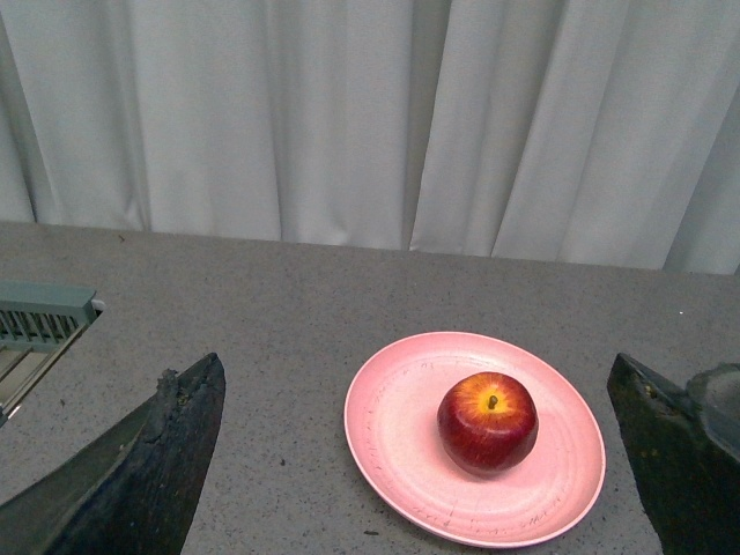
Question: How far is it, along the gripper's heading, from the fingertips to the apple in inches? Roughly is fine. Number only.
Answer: 7

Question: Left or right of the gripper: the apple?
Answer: right

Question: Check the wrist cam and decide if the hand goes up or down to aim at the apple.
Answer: down

